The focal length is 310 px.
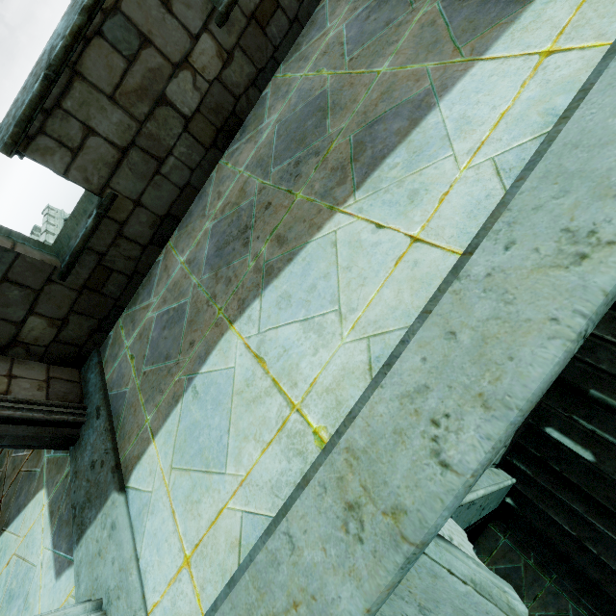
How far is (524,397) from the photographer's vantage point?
3.61 ft

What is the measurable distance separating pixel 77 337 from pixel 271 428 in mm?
3331

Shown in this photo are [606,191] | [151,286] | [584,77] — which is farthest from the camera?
[151,286]

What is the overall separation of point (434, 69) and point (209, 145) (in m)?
2.64

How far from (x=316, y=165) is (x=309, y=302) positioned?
1.26 m

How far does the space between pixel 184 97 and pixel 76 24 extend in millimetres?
970

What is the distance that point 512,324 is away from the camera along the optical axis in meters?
1.20

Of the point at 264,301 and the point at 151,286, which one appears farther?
the point at 151,286

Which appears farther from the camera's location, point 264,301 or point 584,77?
point 264,301

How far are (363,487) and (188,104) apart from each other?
13.1ft

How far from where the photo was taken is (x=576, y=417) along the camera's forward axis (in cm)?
380

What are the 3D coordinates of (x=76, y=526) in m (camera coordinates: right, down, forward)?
(-2.02, 1.91, 2.69)

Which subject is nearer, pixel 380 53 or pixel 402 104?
pixel 402 104

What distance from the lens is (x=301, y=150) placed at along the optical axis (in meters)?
2.76

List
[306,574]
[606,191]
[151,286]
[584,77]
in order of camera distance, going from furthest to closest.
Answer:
[151,286] → [584,77] → [306,574] → [606,191]

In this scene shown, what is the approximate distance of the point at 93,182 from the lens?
325 centimetres

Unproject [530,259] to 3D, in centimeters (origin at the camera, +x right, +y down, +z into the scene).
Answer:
(90, -20, 124)

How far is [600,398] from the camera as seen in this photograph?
3.56 meters

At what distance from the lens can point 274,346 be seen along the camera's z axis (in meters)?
2.08

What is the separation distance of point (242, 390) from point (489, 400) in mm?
1503

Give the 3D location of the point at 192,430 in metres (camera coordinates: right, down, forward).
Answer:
(-0.86, 0.91, 2.29)

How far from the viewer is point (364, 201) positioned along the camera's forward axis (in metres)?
2.05

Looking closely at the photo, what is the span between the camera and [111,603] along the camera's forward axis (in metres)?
2.07
